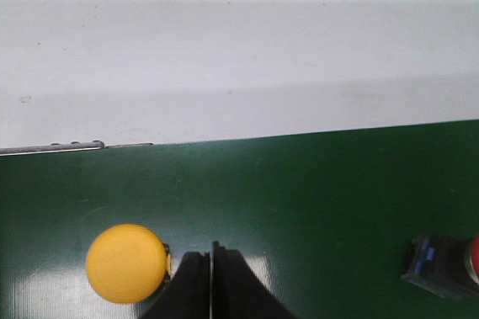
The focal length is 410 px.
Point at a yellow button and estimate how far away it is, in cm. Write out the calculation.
Pixel: (126, 258)
Opposite edges: (86, 263), (167, 263)
Span in pixels = 167 - 86 = 81 px
Physical span ~ 4.3 cm
Distance = focal length * physical span / span in pixels = 410 * 4.3 / 81 = 21.8 cm
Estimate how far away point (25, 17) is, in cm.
37.9
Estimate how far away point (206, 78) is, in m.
0.38
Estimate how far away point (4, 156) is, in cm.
27.6
